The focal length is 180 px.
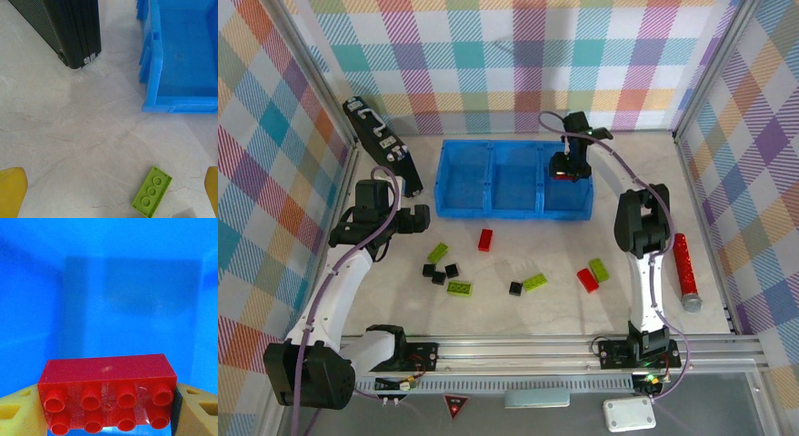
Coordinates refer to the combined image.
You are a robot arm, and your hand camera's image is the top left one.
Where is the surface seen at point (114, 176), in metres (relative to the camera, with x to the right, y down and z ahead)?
(0.008, 0.100, 0.262)

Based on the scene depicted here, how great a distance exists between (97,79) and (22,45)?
0.507 ft

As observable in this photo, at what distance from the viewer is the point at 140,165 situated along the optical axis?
266 mm

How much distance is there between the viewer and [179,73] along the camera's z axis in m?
0.31

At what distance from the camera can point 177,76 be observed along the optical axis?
0.31 meters

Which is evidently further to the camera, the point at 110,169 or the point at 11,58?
the point at 11,58

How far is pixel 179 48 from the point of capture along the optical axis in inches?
12.83

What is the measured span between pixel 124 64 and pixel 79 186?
0.699 feet

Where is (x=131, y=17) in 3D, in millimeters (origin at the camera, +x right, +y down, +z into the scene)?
(45, -179, 348)

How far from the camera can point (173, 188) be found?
25.6 cm

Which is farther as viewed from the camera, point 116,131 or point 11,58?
point 11,58

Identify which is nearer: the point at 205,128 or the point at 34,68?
the point at 205,128

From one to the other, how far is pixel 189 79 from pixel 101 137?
0.598 ft

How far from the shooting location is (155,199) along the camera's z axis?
247 mm

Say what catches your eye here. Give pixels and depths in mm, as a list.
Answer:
- lime green brick [152,192]: 250 mm

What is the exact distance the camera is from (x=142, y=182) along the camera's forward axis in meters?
0.26

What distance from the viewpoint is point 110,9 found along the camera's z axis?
1.165 feet

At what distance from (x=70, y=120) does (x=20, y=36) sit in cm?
19.3
